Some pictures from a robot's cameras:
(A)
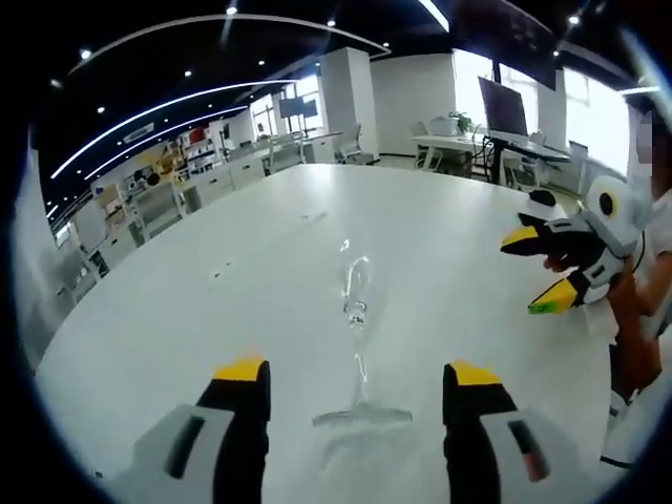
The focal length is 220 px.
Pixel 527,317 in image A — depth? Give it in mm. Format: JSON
{"value_mm": 197}

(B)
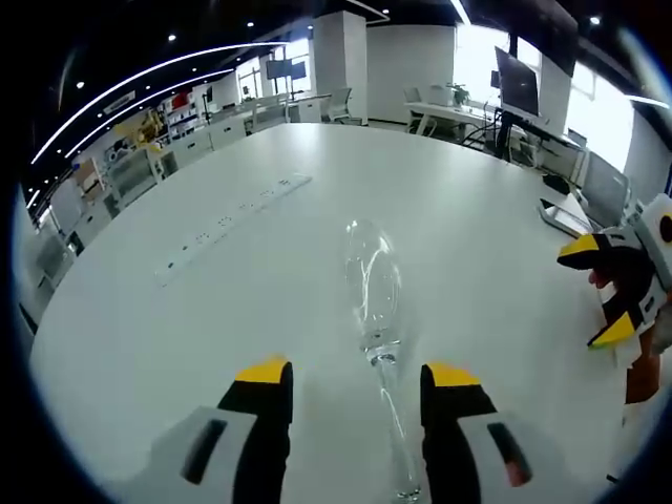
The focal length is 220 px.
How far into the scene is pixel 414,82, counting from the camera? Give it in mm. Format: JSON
{"value_mm": 3363}

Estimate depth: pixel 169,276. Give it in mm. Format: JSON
{"value_mm": 215}

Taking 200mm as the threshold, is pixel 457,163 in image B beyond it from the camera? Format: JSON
{"value": true}

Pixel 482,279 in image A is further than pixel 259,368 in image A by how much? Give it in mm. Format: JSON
{"value_mm": 170}

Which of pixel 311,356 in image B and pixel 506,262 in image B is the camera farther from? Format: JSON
{"value": "pixel 506,262 in image B"}

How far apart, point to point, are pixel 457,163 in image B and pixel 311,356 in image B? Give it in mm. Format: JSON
{"value_mm": 482}

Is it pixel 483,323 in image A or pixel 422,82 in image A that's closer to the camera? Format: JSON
{"value": "pixel 483,323 in image A"}

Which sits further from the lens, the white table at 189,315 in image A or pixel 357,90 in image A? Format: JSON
{"value": "pixel 357,90 in image A"}

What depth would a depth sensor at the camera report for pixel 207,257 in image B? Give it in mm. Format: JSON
{"value_mm": 236}

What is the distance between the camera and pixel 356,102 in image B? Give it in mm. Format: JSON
{"value_mm": 3217}

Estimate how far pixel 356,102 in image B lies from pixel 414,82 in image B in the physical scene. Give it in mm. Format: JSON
{"value_mm": 1501}

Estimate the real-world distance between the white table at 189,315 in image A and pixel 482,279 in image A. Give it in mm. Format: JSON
{"value_mm": 432}

